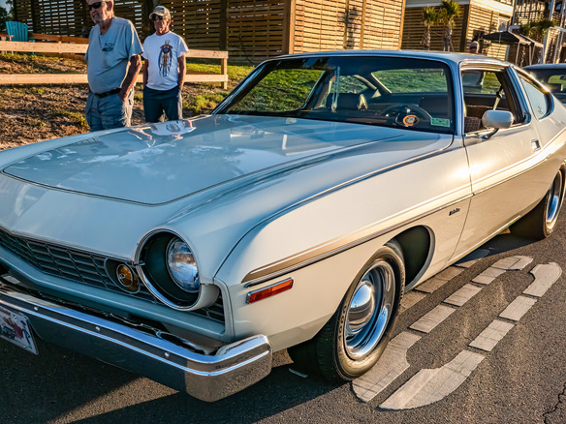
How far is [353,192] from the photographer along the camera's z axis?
7.40ft

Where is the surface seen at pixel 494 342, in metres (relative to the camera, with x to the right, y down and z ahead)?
(1.04, 0.64, 2.91)

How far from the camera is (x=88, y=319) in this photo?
187cm

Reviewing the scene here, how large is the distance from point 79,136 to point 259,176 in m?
1.47

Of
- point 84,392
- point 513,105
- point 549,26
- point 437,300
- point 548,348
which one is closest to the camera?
point 84,392

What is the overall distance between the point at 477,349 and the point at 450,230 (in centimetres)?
58

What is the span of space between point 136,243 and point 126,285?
182mm

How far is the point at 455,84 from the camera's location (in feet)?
10.8

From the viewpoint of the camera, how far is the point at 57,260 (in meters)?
2.14

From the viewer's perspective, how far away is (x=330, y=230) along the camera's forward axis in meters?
2.06

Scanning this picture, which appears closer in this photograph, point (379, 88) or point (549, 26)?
point (379, 88)

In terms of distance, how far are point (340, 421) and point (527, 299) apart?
5.80 feet

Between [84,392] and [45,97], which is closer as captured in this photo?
[84,392]

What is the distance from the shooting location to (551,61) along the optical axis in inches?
1511

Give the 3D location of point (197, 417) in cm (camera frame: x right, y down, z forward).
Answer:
(-33, 79, 219)

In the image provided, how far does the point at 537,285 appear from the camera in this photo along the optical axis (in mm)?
3707

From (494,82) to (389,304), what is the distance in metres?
2.36

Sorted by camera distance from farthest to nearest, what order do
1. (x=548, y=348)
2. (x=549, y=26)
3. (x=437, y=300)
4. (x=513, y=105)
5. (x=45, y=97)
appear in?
(x=549, y=26), (x=45, y=97), (x=513, y=105), (x=437, y=300), (x=548, y=348)

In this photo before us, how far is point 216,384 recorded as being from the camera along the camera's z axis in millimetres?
1737

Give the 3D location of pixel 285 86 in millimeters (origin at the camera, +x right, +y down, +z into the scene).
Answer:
(15, -861, 3964)

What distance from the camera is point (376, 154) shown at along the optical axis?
2.68 m

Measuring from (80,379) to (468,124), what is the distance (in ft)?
8.11

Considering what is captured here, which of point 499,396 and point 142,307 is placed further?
point 499,396
